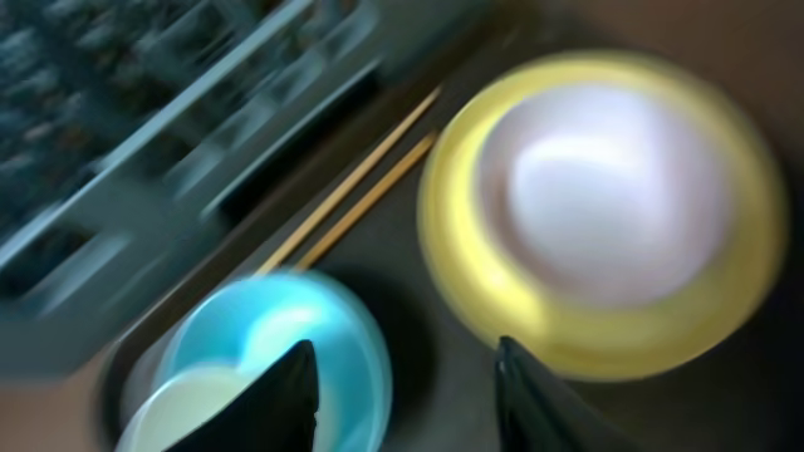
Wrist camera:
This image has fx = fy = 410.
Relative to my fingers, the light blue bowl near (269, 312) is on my left.
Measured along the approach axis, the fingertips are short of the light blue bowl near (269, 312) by 123 mm.
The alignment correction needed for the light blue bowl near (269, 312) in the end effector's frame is 76 mm left and 74 mm down.
